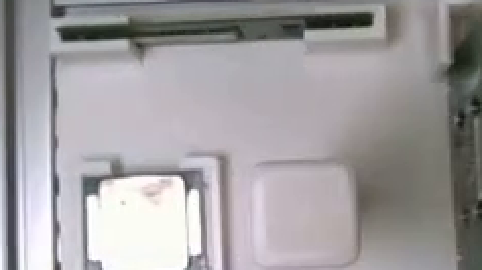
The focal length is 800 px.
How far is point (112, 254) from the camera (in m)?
0.34
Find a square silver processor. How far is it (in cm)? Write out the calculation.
Position in the image: (145, 220)
Opposite edges: (86, 229), (203, 223)
Span in the image = √((203 − 86)² + (229 − 223)²) = 117 px
Physical span ≈ 5.1 cm
Depth = focal length × physical span ÷ span in the image = 800 × 5.1 ÷ 117 = 34.9 cm
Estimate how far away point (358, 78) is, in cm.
35.6
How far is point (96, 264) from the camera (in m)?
0.35
